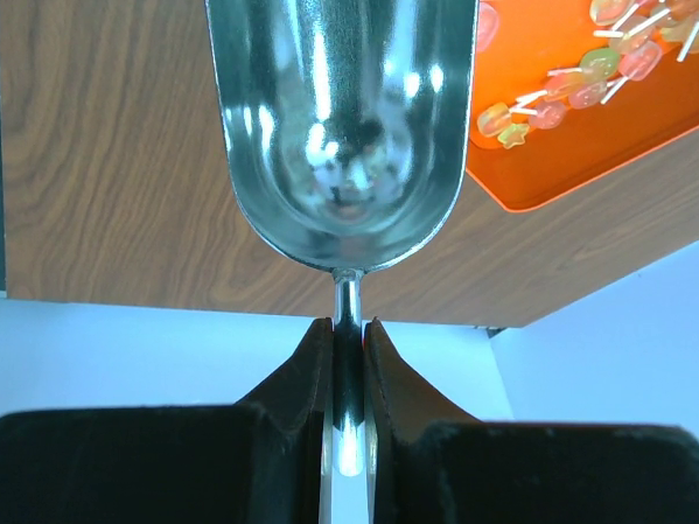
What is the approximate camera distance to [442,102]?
106 mm

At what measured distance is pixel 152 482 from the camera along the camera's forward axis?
0.101 feet

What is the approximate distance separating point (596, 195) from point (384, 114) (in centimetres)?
39.0

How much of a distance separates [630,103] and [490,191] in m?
0.107

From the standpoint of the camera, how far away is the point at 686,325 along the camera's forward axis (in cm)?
57.5

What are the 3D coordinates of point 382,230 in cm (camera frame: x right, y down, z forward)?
(0.8, -0.8, 11.4)

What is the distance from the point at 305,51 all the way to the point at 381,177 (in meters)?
0.032

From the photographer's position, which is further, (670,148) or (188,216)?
(670,148)

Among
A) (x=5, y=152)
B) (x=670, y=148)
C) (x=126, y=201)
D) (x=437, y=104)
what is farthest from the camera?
(x=670, y=148)

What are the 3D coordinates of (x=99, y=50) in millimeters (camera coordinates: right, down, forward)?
(-119, -101, 218)

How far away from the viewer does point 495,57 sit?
25.8 cm

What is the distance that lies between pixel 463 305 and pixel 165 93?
18.58 inches

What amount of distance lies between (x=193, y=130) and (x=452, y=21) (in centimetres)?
20.7

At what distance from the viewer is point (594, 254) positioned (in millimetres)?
547

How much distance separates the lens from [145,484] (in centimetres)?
3.1

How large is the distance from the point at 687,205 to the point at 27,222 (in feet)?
1.975

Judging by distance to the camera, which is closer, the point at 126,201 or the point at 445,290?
the point at 126,201

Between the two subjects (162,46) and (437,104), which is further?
(162,46)

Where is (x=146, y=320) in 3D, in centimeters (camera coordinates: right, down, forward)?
(-22.4, 6.4, 50.5)

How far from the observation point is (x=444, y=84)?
0.104 meters

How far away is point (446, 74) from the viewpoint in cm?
10.4

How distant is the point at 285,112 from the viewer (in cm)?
10.3

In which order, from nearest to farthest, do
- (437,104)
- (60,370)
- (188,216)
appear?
(437,104), (188,216), (60,370)
